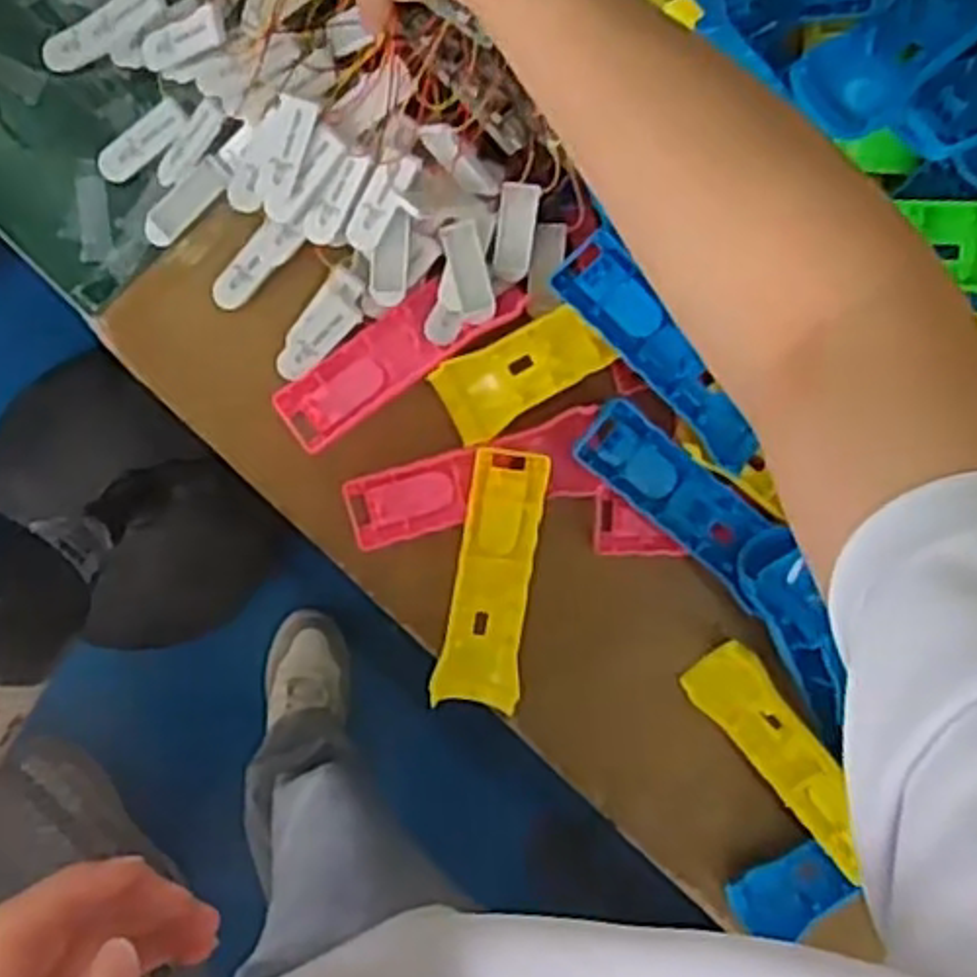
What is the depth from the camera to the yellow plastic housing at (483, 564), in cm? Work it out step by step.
Opposite edges: (520, 450), (474, 704)
True size parallel to the image plane ≈ 15.2 cm
Size in the image = √((520 - 474)² + (704 - 450)²) = 258 px
Focal length ≈ 1130 px
Depth = focal length × true size / size in the image = 1130 × 15.2 / 258 = 66.6 cm
